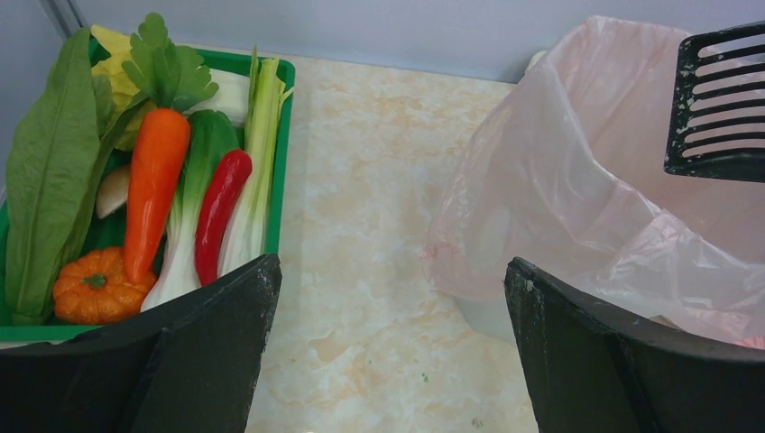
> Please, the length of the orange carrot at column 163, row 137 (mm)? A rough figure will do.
161 millimeters
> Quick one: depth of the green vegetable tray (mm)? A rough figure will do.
397 millimeters
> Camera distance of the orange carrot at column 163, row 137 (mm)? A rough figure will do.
373 millimeters
